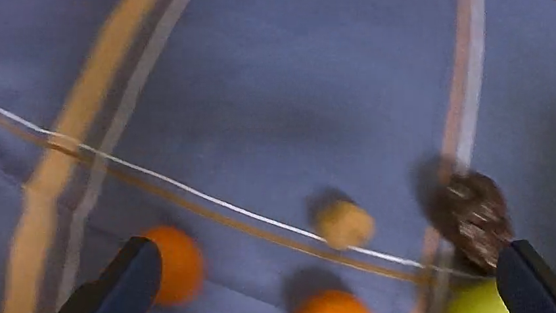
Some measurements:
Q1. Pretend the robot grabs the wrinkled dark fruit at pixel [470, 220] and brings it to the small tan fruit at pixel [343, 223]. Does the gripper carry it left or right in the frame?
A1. left

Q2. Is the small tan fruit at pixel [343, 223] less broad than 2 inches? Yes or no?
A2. yes

